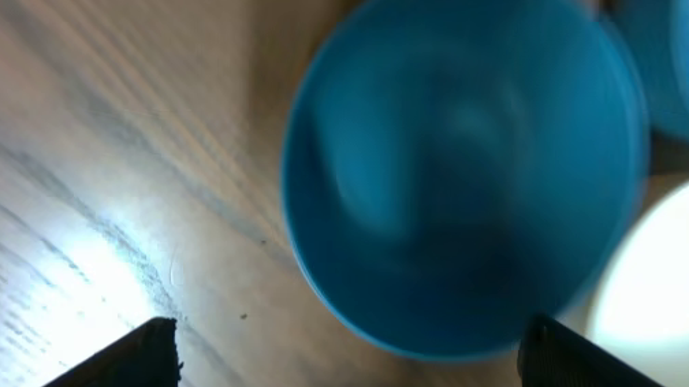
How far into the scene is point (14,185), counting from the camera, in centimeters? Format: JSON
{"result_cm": 19.5}
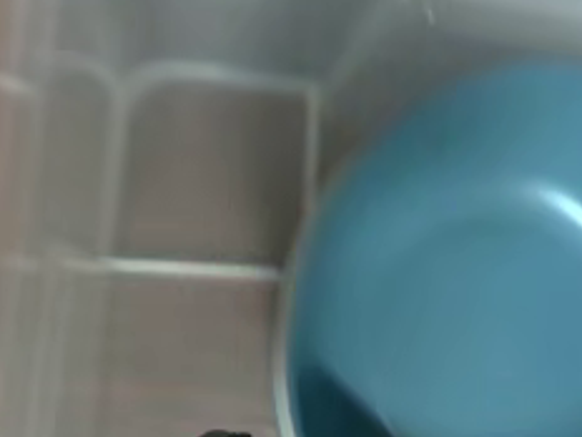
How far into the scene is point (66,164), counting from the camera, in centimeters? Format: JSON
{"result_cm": 30.3}
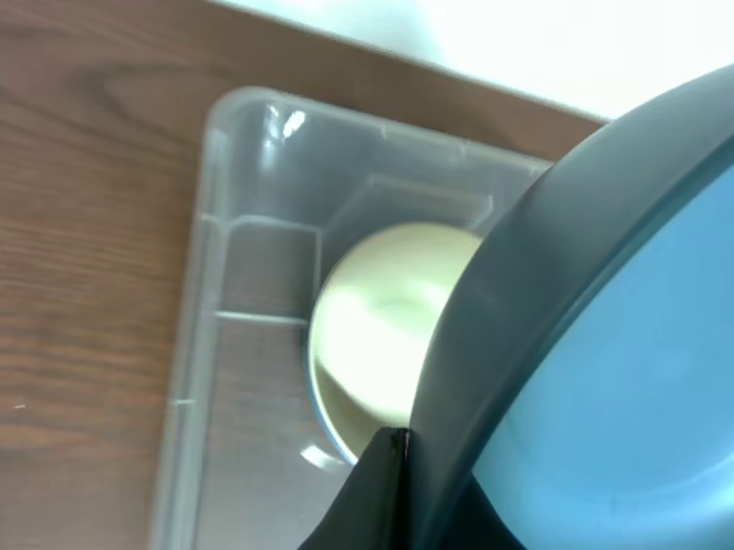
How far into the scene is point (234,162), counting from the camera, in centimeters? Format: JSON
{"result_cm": 24.9}
